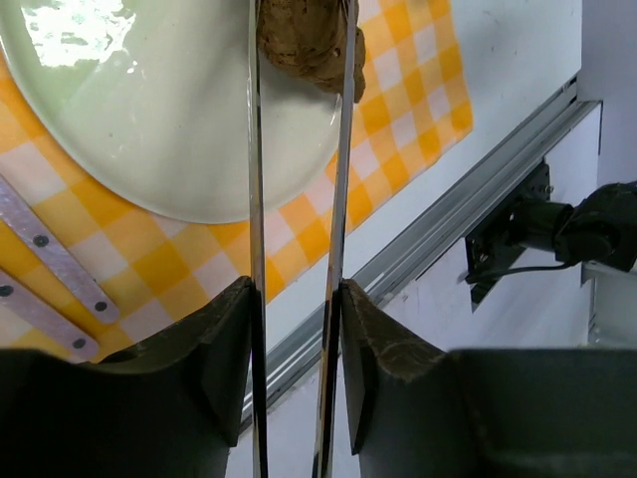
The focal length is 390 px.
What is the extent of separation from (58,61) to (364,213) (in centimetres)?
22.6

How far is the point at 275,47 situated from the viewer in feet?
0.660

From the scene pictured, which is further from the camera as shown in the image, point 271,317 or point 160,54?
point 271,317

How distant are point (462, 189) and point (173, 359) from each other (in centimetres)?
42.5

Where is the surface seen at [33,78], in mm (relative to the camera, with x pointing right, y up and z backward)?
(-127, 75, -176)

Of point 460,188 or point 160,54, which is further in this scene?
point 460,188

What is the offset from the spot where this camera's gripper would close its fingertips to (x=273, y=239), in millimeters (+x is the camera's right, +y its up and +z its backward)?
(-21, 19, -126)

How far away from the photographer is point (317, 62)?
20.8cm

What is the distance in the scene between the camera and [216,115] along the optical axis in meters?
0.233

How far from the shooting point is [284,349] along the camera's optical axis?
1.064 ft

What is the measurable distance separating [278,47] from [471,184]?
1.049ft

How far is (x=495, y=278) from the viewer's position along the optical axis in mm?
536

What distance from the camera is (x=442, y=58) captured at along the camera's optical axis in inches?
13.52

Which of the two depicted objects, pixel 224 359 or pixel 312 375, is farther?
pixel 312 375

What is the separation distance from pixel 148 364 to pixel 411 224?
0.351 m

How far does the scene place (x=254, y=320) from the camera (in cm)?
13.3

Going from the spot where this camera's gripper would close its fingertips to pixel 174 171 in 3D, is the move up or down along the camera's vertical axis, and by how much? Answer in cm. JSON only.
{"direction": "up", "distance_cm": 5.8}

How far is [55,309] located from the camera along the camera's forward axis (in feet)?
0.667

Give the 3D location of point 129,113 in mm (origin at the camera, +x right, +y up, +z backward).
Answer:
(-95, 68, -204)

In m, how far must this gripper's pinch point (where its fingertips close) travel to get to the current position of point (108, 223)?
0.124

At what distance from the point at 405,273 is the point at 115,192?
0.291 meters

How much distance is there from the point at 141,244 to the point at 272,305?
115 mm

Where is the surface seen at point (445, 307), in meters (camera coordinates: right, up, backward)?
(0.159, -0.076, -0.462)

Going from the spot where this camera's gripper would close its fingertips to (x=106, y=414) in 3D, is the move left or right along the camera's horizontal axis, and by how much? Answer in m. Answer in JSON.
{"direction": "left", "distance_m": 0.020}

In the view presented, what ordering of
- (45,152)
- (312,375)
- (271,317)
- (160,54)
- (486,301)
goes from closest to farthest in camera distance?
(45,152), (160,54), (271,317), (312,375), (486,301)

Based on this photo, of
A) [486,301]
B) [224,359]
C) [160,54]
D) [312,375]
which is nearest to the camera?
[224,359]

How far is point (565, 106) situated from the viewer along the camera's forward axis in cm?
57.5
